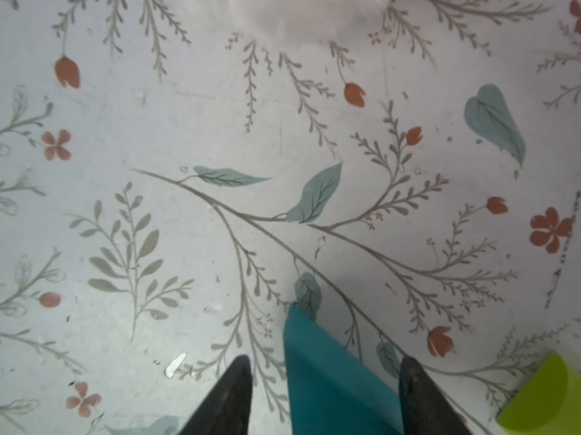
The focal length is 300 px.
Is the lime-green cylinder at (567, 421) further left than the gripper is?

no

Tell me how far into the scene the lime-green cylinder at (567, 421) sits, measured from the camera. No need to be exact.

I'd estimate 104 mm.

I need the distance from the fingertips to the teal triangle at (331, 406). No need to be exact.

About 8 mm straight-line.

